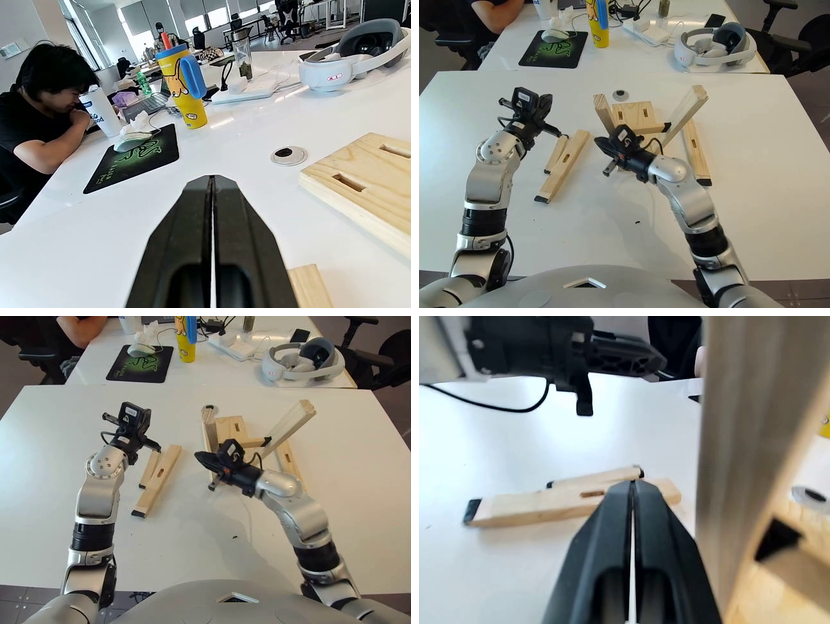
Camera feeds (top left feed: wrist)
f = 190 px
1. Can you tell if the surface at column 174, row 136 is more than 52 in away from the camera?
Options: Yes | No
No
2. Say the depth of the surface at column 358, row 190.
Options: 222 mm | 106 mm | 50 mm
222 mm
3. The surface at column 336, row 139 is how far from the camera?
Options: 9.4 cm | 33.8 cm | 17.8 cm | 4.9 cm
33.8 cm
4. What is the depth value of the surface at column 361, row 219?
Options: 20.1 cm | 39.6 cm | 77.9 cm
20.1 cm
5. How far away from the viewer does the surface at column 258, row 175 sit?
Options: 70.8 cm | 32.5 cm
32.5 cm
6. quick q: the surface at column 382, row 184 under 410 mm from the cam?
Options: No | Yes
Yes
